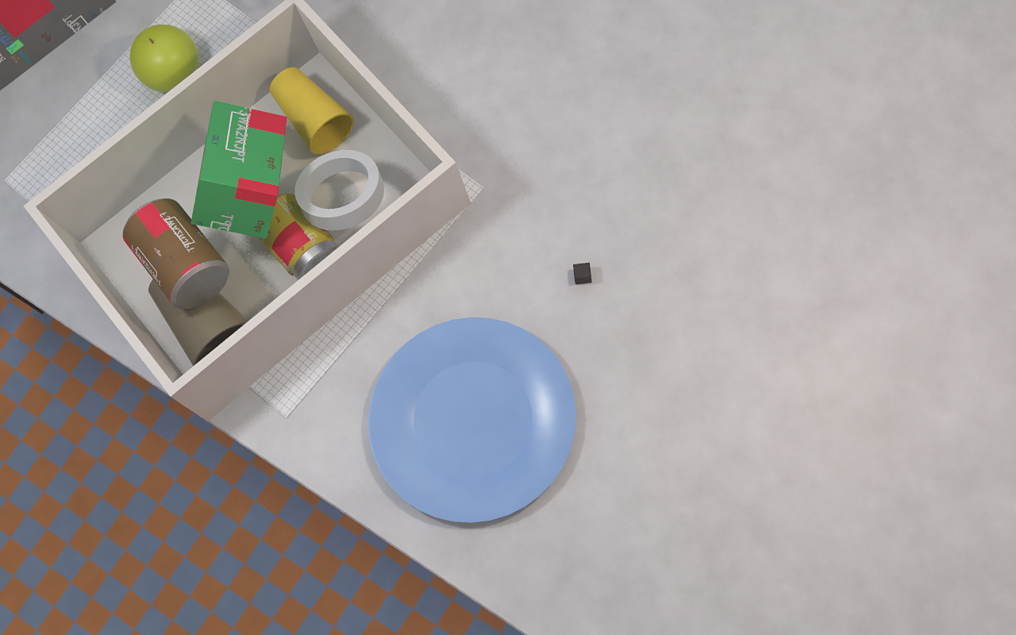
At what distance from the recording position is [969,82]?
4.869ft

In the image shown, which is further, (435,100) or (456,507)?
(435,100)

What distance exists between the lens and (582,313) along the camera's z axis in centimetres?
145.3

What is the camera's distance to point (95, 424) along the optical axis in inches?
88.14

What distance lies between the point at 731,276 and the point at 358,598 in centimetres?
96.8

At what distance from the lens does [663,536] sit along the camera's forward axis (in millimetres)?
1367

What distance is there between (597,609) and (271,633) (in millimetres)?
912

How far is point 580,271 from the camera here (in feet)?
4.751

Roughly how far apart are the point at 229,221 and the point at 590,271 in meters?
0.409

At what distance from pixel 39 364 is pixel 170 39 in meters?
0.964

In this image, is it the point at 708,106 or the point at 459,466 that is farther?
the point at 708,106

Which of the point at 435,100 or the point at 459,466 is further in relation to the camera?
the point at 435,100

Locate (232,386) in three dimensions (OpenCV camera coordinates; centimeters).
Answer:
(-31.4, 7.8, 143.7)

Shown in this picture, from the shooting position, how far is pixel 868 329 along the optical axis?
1.410 metres

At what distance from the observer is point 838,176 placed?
1.468m

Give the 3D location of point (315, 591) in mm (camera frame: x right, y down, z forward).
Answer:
(-321, 457, 2105)

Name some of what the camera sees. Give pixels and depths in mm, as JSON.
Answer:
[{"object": "can", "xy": [175, 253], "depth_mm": 1371}, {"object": "plate", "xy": [471, 420], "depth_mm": 1426}]

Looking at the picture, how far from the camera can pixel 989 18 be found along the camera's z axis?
1.506 m
